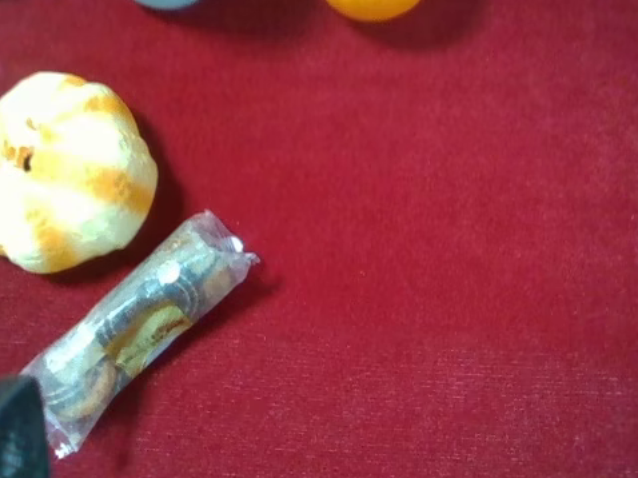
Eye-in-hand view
Looking through the camera, the spot at pixel column 401, row 24 is about 18.5 inches away.
The spot at pixel column 386, row 79 has a depth from the camera of 18.2 inches.
As the crow flies, the spot at pixel column 86, row 51 to the spot at pixel column 557, row 170 is 10.9 inches.
From where the picture was taken, the spot at pixel column 406, row 279 is about 17.2 inches away.
The spot at pixel column 86, row 51 is at a depth of 18.6 inches.
From the viewpoint of this photo, the spot at pixel column 461, row 449 is 16.4 inches away.
